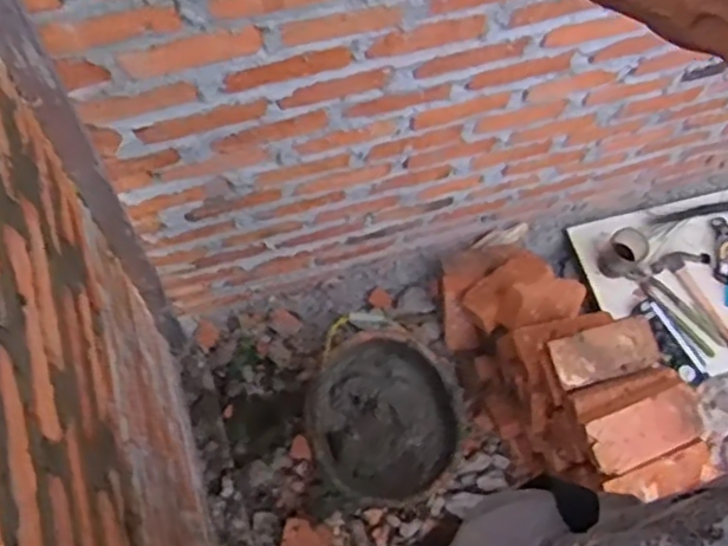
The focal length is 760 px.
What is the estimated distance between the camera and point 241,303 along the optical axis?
144.9 centimetres

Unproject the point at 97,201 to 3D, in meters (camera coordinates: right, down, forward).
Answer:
(-0.312, -0.084, 0.884)

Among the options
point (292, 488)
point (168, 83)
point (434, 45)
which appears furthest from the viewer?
point (292, 488)

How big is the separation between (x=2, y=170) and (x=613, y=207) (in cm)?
125.3

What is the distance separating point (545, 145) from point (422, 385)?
45.1 cm

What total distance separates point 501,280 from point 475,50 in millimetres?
522

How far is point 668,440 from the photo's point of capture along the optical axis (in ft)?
3.358

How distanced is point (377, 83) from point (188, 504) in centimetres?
64.8

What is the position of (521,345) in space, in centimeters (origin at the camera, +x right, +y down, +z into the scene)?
(24.7, 11.4, 119.2)

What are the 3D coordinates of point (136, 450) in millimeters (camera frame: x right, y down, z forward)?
(-241, 188, 801)

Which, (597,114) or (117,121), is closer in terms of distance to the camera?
(117,121)

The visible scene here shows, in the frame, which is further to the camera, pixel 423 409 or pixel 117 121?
pixel 423 409

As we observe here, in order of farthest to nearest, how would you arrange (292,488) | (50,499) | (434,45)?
(292,488) → (434,45) → (50,499)

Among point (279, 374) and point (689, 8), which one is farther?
point (279, 374)

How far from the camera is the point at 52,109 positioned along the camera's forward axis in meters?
0.727

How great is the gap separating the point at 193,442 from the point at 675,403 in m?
0.796

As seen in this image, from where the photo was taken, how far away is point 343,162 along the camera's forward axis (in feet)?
3.637

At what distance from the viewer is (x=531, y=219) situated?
1510 millimetres

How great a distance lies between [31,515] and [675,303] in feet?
4.251

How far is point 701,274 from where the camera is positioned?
1.480 meters

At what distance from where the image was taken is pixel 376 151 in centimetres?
111.1

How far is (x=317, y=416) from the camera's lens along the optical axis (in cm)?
126.4

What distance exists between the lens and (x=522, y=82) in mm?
1071
